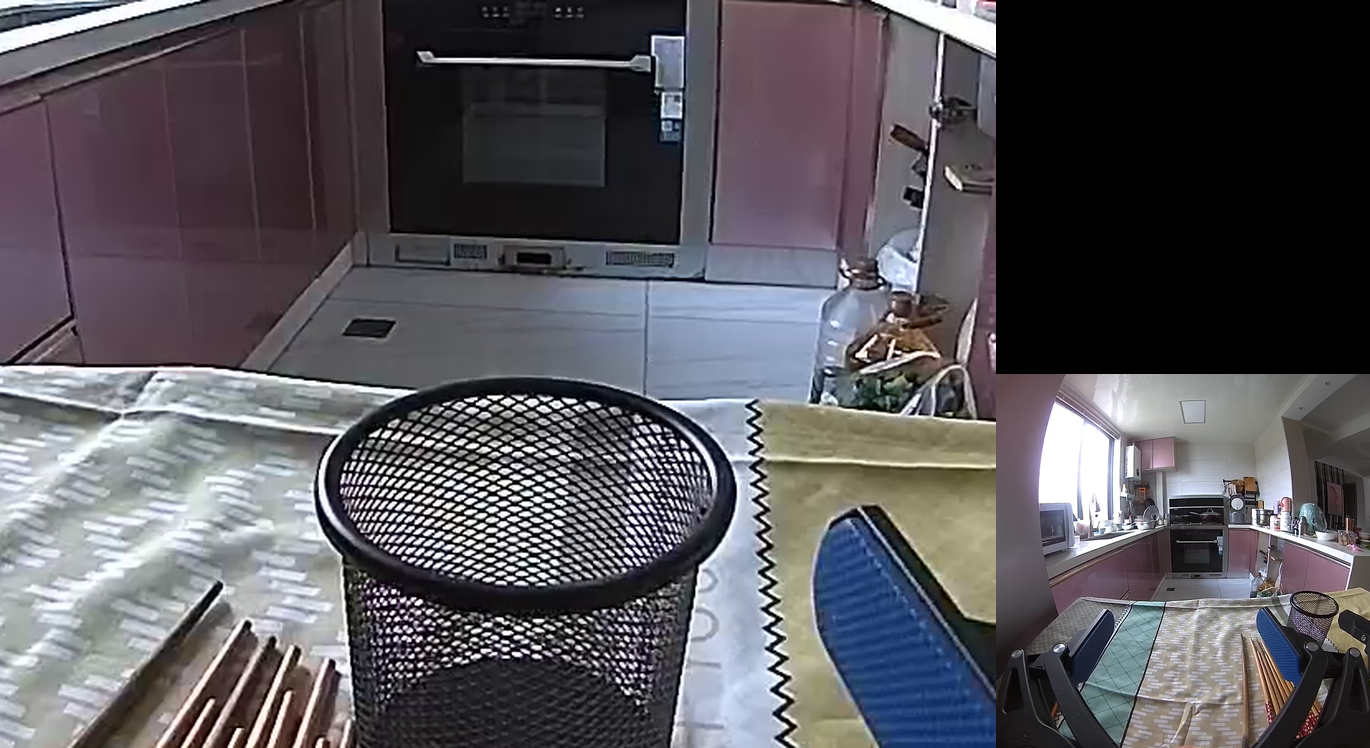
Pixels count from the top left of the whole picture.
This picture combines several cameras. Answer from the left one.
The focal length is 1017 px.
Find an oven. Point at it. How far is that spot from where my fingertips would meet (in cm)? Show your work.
Where the fingertips would meet: at (403, 526), depth ≈ 12.9 cm
Oven: at (539, 126), depth ≈ 250.5 cm
Forward = object depth - fingertip depth = 250.5 - 12.9 = 237.6 cm
Right of the fingertips ≈ 35.9 cm
Down from the fingertips ≈ -33.3 cm
Total distance = sqrt(forward^2 + right^2 + down^2) = sqrt(237.6^2 + 35.9^2 + (-33.3)^2) = 242.6 cm
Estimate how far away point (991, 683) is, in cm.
7.2
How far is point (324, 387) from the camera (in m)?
0.435
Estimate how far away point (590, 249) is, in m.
2.565
